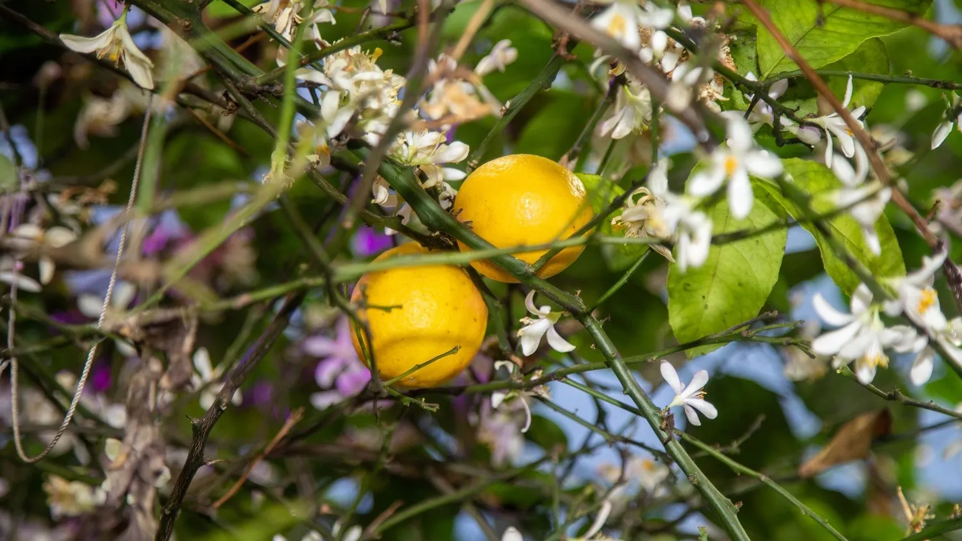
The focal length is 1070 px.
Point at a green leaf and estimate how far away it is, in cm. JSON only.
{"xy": [727, 277], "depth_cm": 46.4}
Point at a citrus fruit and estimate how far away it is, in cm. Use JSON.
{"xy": [421, 319], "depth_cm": 43.5}
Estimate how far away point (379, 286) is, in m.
0.45
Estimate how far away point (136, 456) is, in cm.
48.4
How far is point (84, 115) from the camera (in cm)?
68.9
